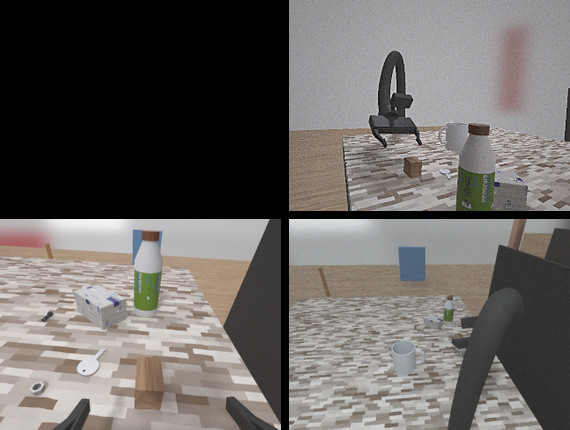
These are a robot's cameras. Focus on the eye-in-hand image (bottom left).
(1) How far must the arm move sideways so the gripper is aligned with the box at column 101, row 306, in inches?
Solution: left by 3.1
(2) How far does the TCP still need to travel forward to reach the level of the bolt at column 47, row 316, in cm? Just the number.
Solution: 18.9
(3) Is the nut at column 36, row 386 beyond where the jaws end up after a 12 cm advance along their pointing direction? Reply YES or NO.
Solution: NO
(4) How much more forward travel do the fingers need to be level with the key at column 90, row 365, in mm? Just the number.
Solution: 93
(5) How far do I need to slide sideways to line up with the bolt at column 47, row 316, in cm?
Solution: left by 19.0
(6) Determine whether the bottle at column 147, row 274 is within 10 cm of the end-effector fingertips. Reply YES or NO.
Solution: NO
